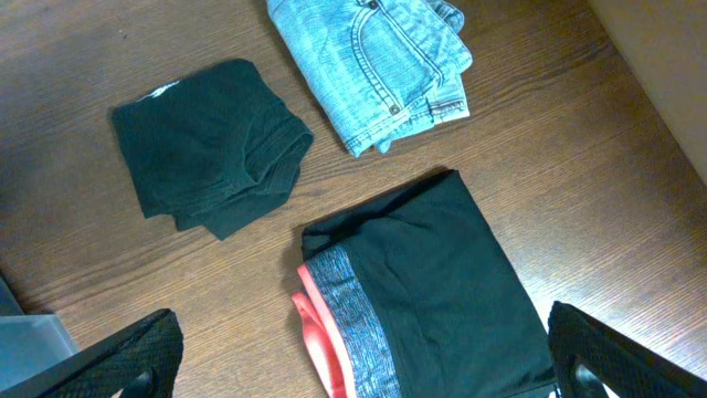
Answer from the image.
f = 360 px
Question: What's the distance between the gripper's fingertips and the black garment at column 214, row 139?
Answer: 28.7 cm.

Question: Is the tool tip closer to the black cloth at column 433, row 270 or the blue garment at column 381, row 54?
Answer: The black cloth.

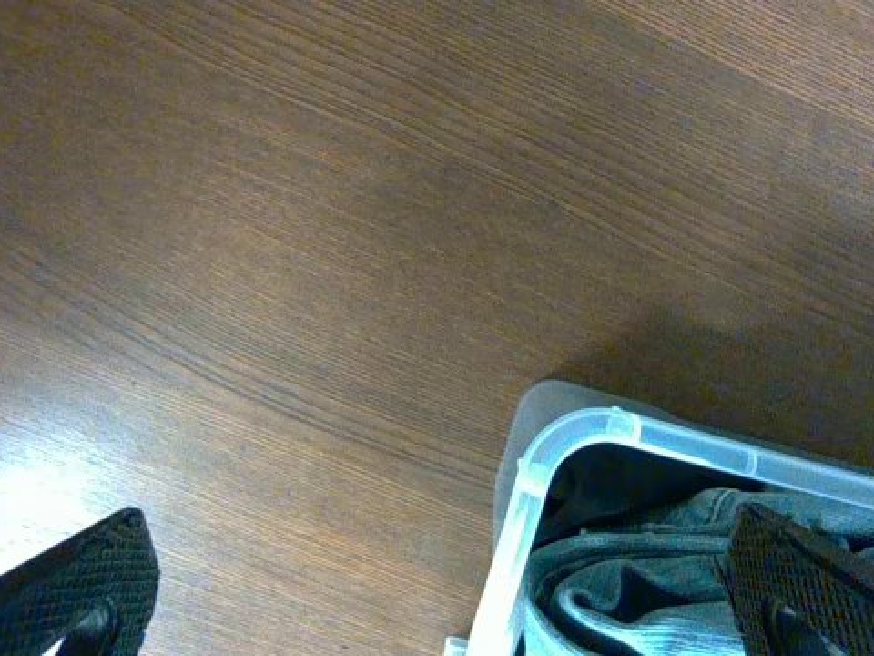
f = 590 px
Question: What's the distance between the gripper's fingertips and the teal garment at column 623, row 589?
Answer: 15.3 cm.

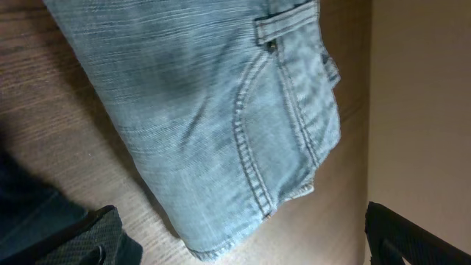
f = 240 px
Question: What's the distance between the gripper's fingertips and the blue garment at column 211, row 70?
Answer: 6.7 cm.

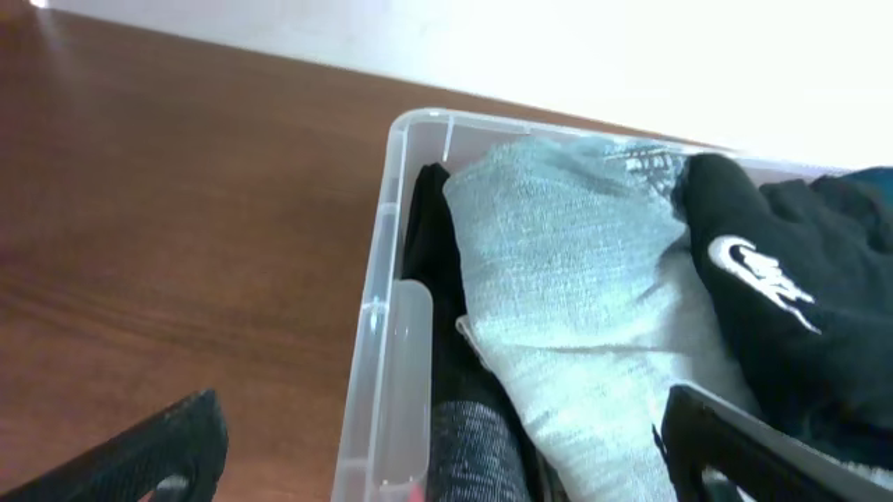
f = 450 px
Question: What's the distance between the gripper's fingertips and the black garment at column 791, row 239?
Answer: 17.3 cm.

